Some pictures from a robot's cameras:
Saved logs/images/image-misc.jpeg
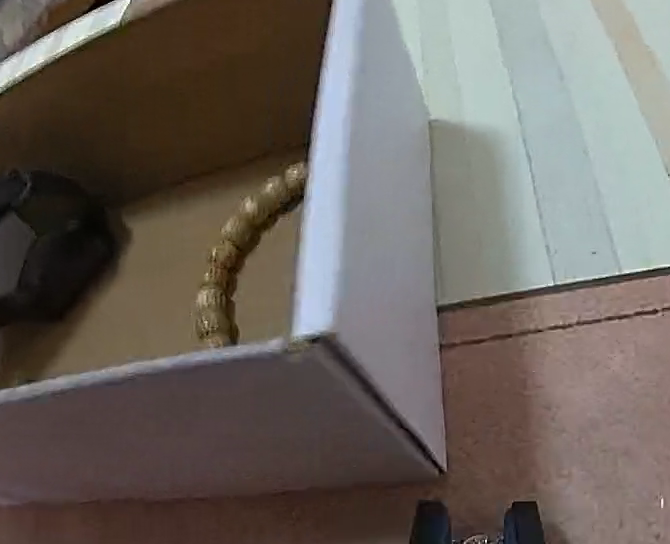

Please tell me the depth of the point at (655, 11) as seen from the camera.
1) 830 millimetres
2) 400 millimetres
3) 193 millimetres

3

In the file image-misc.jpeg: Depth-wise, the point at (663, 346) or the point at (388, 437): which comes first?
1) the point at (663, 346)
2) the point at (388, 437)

2

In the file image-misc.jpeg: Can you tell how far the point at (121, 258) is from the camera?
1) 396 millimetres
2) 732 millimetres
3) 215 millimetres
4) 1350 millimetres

3

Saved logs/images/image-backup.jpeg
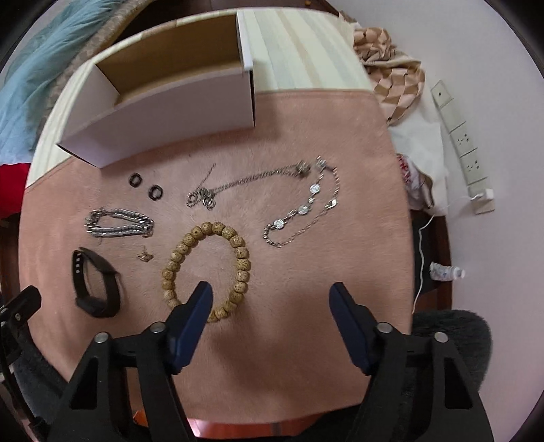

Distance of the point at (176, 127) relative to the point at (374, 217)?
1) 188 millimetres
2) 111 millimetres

1

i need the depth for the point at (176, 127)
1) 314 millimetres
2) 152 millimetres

2

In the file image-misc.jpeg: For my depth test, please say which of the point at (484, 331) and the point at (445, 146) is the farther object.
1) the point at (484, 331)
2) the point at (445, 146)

2

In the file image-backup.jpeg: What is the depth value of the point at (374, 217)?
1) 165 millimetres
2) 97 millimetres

1

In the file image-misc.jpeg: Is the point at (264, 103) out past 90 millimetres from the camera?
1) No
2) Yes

2

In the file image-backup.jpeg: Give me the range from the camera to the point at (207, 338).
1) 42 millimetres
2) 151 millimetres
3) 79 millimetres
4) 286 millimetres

2

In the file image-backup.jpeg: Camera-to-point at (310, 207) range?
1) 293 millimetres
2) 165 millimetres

2

